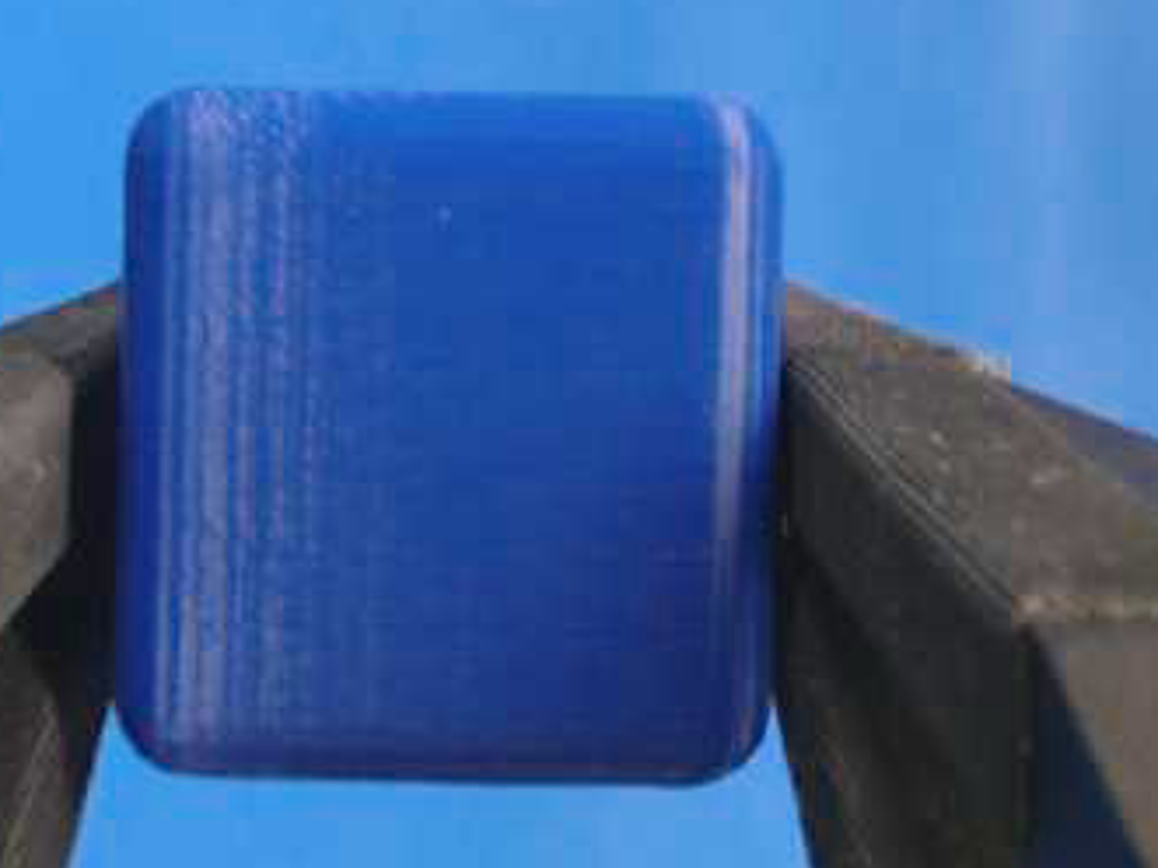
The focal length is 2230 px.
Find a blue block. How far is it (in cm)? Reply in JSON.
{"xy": [442, 435], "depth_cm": 12.8}
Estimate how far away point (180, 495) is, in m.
0.128
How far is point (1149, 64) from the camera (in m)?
0.351
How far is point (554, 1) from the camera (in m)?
0.345
